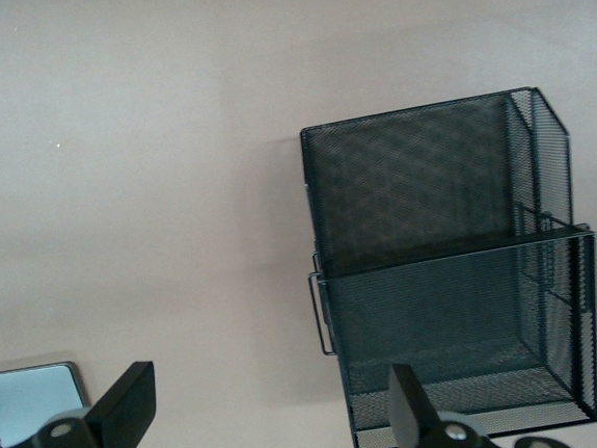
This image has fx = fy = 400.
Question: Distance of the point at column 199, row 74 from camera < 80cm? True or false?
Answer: True

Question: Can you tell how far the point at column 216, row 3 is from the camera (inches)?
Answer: About 18.1in.

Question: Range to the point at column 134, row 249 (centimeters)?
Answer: Somewhere near 52.8cm.

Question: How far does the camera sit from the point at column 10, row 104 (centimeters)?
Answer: I'd say 49.2cm.

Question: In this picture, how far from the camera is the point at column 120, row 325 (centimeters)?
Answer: The depth is 55.3cm.

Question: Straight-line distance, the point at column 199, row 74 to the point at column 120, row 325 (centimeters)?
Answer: That's roughly 35.1cm.

